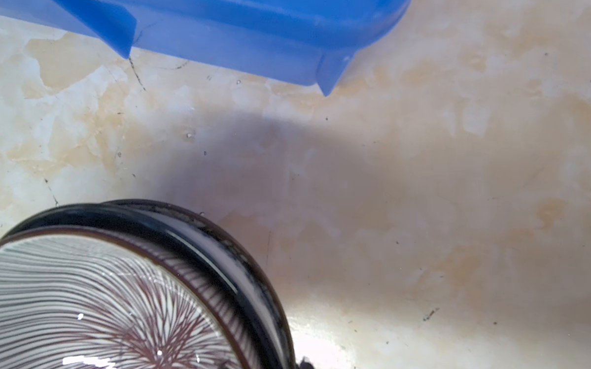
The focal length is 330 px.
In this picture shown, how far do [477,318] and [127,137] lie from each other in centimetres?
19.9

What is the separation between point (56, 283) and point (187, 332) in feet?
0.162

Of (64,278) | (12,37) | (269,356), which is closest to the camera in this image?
(269,356)

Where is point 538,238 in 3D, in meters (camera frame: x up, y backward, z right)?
(-0.025, -0.175, 0.118)

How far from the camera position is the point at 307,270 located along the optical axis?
0.171 m

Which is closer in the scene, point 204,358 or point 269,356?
point 269,356

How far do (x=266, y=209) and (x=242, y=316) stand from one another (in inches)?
3.46

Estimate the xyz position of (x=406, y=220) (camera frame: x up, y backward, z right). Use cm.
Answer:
(-1.7, -17.3, 5.5)

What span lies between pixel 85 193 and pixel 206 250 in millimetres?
119

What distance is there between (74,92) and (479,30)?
8.27 inches

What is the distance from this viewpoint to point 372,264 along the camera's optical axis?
0.172m

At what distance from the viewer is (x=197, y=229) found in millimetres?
104

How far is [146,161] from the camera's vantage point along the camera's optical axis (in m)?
0.169

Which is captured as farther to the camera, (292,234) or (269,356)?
(292,234)

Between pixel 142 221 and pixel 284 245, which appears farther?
pixel 284 245

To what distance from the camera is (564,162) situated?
0.576 ft

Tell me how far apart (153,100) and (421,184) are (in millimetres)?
144

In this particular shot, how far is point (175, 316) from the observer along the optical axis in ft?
0.397

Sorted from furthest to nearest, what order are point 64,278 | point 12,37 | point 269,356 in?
point 12,37, point 64,278, point 269,356

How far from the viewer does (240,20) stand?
0.255ft

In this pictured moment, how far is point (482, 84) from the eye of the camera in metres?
0.174

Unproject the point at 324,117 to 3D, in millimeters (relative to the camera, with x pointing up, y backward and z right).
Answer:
(32, -172, 14)

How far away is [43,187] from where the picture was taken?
0.549 ft
